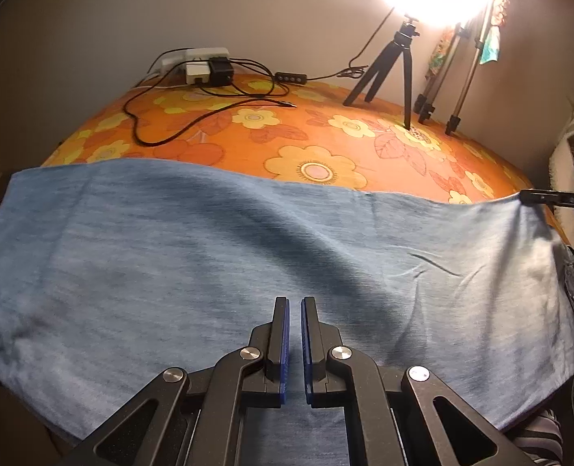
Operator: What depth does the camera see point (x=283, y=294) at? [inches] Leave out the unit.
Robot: 5.7
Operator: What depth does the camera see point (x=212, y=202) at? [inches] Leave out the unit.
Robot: 7.1
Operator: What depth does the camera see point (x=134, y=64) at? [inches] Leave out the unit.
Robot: 16.7
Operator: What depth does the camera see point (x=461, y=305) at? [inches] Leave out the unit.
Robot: 5.7
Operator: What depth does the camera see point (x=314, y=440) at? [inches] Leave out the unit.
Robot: 3.8
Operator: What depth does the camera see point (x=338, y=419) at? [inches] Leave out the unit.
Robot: 4.1
